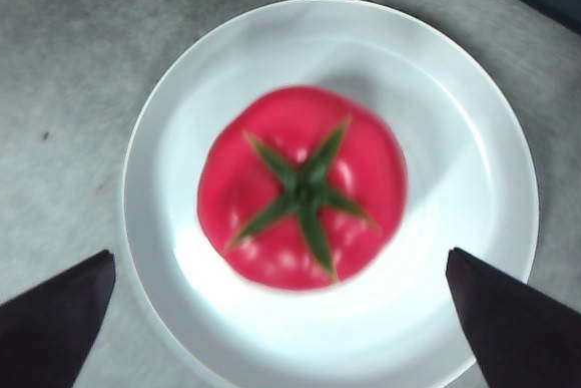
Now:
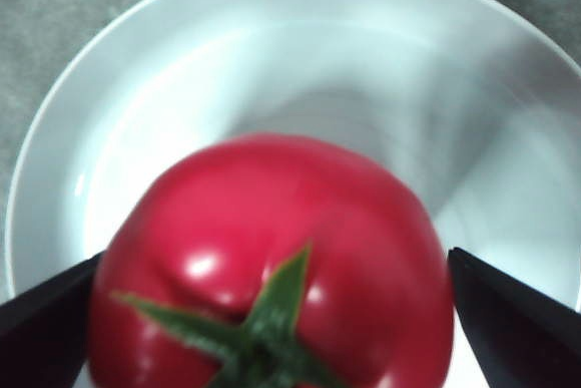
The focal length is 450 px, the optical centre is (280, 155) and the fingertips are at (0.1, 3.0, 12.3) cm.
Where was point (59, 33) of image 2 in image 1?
[165, 44]
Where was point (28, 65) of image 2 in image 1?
[142, 64]
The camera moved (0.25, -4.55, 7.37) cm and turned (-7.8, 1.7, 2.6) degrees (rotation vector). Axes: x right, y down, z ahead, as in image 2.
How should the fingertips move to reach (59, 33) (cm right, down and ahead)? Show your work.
Match in image 1: (165, 44)
Lens distortion: small
Without the rotation = (165, 44) rotated by (7.8, -1.7, -2.6) degrees = (139, -19)
Disparity in x = 139 - 59 = 80 px
Pixels from centre = 139 - 280 = -141 px
Depth = (focal length * move right - pixels from centre * move ahead) / disparity = (450 * 0.25 - (-141) * 7.37) / 80 = (112.5 - (-1039.17)) / 80 = 1151.67 / 80 = 14.4 cm
Right of the camera = (x - centre x) * depth / focal length = (59 - 280) * 14.4 / 450 = -7.1 cm
Down from the camera = (y - centre y) * depth / focal length = (33 - 155) * 14.4 / 450 = -3.9 cm
Offset = (right, down, depth) - fingertips = (-7.1, -3.9, 14.4) - (0.1, 3.0, 12.3) = (-7.2, -6.9, 2.1) cm
If I closed now, would that point be between the fingertips? no
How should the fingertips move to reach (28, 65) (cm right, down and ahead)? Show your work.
Match in image 1: (142, 64)
Lens distortion: small
Without the rotation = (142, 64) rotated by (7.8, -1.7, -2.6) degrees = (116, 4)
Disparity in x = 116 - 28 = 88 px
Pixels from centre = 116 - 280 = -164 px
Depth = (focal length * move right - pixels from centre * move ahead) / disparity = (450 * 0.25 - (-164) * 7.37) / 88 = (112.5 - (-1208.68)) / 88 = 1321.18 / 88 = 15.0 cm
Right of the camera = (x - centre x) * depth / focal length = (28 - 280) * 15.0 / 450 = -8.4 cm
Down from the camera = (y - centre y) * depth / focal length = (65 - 155) * 15.0 / 450 = -3.0 cm
Offset = (right, down, depth) - fingertips = (-8.4, -3.0, 15.0) - (0.1, 3.0, 12.3) = (-8.5, -6.0, 2.7) cm
If I closed now, would that point be between the fingertips? no
